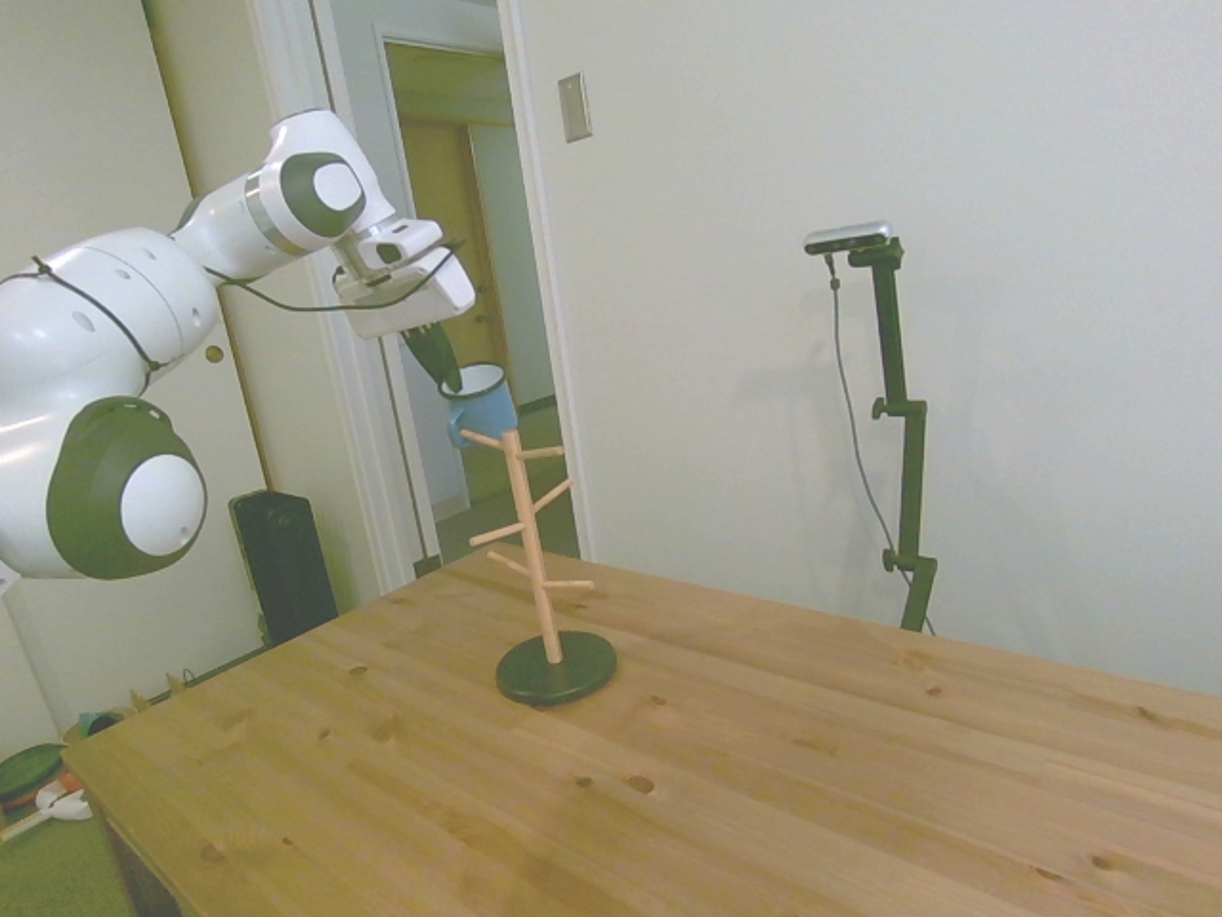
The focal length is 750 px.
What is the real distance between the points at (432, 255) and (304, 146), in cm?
16.4
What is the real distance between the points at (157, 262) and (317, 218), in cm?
20.9
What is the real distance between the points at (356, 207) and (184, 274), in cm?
24.4
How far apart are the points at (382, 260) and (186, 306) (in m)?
0.29
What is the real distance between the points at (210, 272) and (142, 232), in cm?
18.3
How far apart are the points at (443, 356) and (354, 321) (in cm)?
13.0
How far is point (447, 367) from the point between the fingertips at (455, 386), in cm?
3.4
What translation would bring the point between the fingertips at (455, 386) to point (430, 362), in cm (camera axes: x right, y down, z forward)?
-2.6, -2.9, -2.5
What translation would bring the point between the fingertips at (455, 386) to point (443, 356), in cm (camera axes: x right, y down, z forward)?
-0.7, -3.5, -3.3
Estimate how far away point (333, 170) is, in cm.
77.1
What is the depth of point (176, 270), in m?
0.58
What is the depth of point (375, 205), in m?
0.85
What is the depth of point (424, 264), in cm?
83.6
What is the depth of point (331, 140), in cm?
80.5
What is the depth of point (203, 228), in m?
0.77
